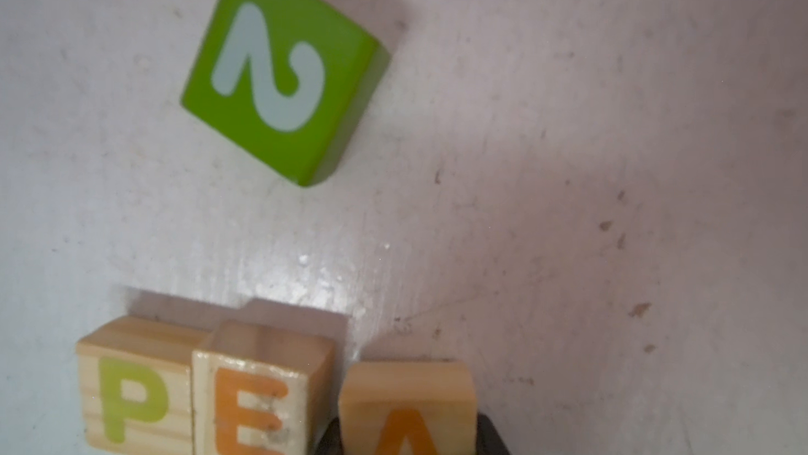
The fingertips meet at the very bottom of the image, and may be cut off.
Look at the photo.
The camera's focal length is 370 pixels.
the block at pixel [290, 66] horizontal side vs hand	Left.
TCP to the block at pixel [290, 66] along tool axis	0.014 metres.
